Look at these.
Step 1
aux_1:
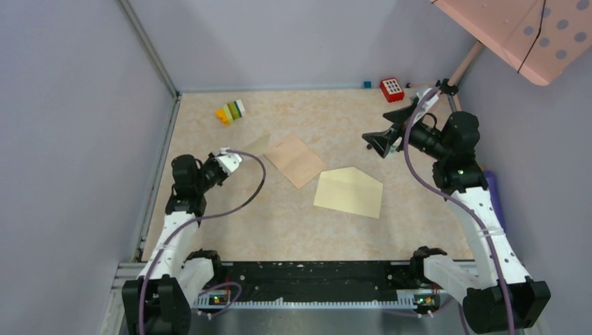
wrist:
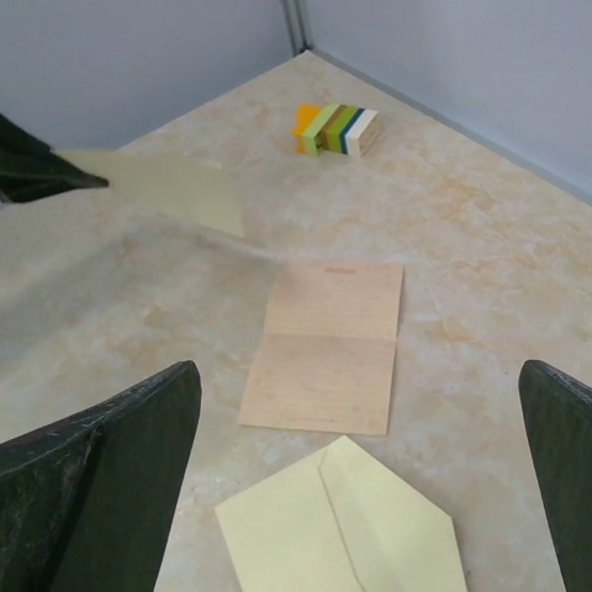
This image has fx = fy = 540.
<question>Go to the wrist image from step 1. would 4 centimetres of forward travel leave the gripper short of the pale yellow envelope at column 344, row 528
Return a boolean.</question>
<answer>true</answer>
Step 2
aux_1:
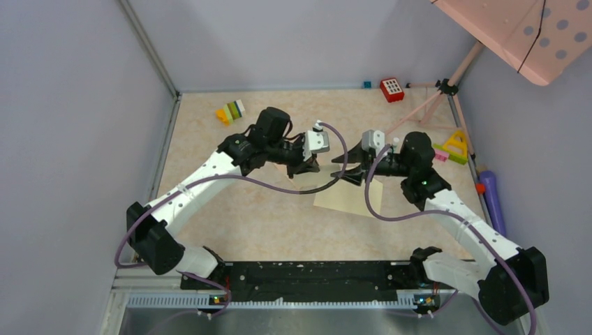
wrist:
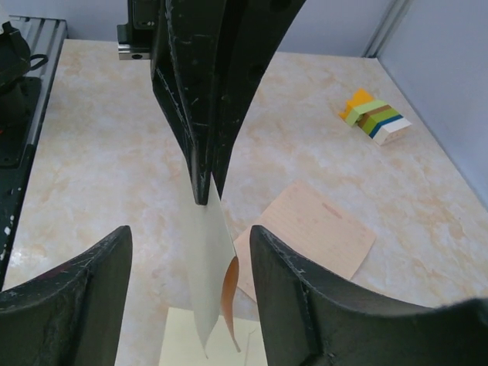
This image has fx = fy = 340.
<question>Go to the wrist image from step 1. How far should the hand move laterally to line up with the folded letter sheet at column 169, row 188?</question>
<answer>The TCP must translate sideways to align with the folded letter sheet at column 169, row 188, by 19.1 centimetres left.</answer>
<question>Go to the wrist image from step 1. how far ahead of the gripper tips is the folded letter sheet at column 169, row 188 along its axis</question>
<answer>The along-axis distance from the fingertips to the folded letter sheet at column 169, row 188 works out to 33.0 centimetres.</answer>
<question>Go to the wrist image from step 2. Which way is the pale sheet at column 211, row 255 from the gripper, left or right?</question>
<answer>Relative to my fingers, the pale sheet at column 211, row 255 is on my right.</answer>
